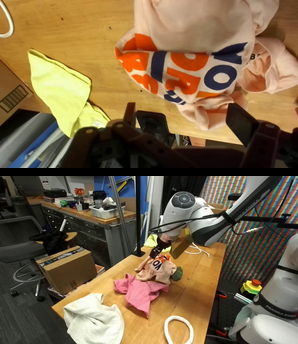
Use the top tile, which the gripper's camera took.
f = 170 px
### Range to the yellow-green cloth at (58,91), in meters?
About 0.438 m

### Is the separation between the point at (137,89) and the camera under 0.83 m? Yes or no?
Yes

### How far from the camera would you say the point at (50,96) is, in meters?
About 0.450 m

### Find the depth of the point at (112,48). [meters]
About 0.315 m

